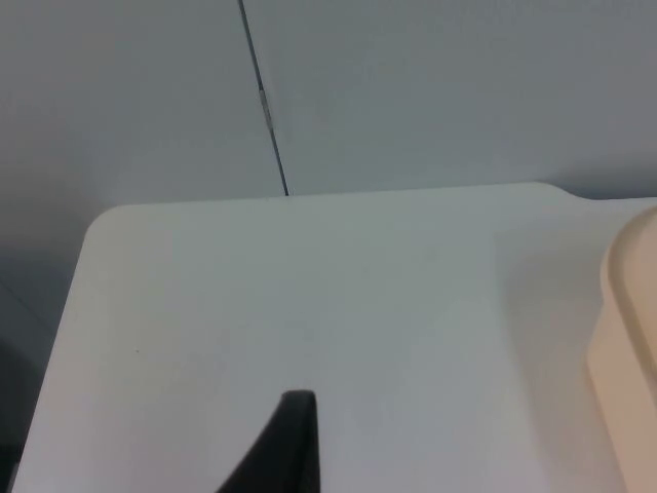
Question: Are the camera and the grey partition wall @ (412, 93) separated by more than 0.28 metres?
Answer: Yes.

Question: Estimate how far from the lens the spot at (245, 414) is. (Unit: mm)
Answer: 543 millimetres.

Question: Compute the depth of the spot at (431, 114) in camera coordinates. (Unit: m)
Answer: 0.589 metres.

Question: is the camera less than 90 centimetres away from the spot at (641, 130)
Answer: Yes.

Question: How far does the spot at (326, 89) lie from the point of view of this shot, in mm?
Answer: 564 millimetres.

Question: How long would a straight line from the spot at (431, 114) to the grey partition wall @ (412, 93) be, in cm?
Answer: 3.3 centimetres.

